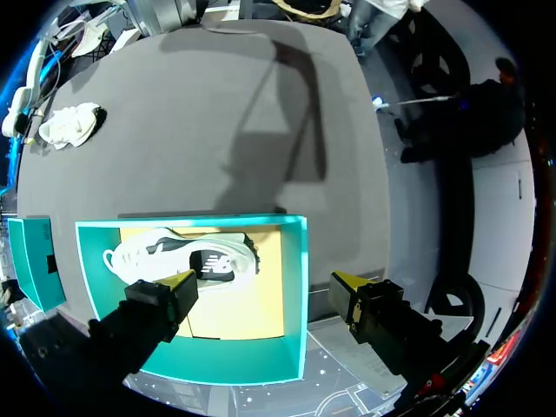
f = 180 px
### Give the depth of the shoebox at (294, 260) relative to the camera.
25.8cm.

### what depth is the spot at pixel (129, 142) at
31.1cm.

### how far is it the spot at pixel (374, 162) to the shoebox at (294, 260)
31.8cm.

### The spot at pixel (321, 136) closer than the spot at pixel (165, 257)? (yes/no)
No.

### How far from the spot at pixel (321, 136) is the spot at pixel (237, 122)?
18.1cm.

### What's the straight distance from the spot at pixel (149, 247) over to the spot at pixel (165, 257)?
4.9cm.

